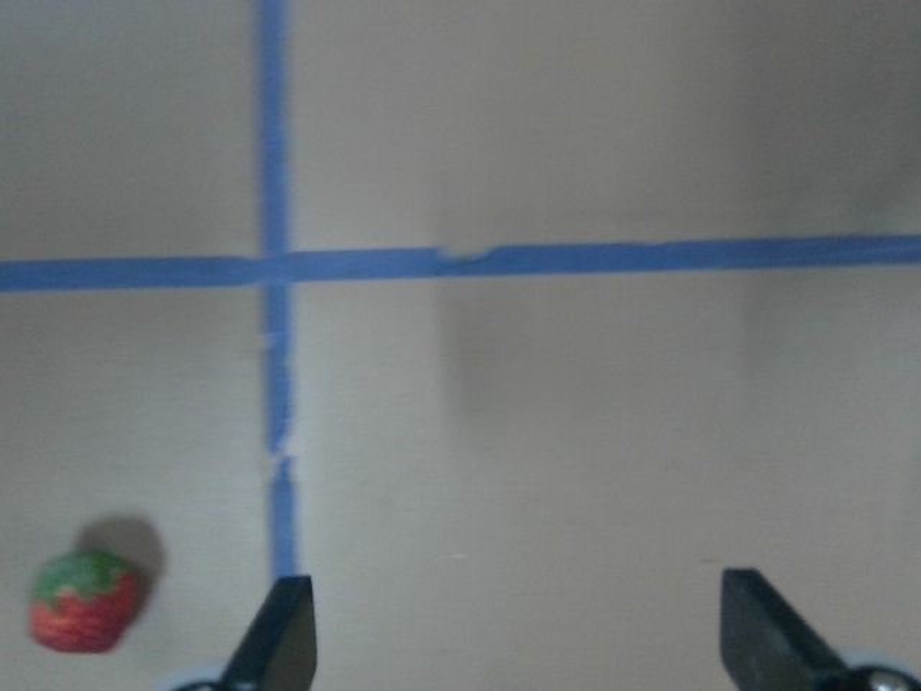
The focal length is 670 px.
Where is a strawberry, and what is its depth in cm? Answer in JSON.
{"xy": [84, 605], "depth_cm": 20.7}
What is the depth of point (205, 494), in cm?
22.8
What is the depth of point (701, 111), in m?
0.213
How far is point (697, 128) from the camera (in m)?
0.214
